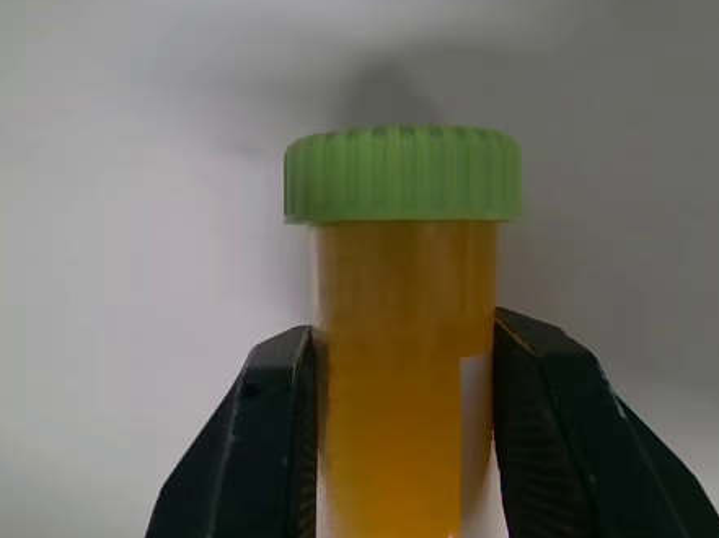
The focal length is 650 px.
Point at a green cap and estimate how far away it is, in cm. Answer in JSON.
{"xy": [377, 173], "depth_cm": 7.8}
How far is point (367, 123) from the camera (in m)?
0.110
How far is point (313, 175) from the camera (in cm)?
8.2
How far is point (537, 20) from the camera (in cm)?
10.2
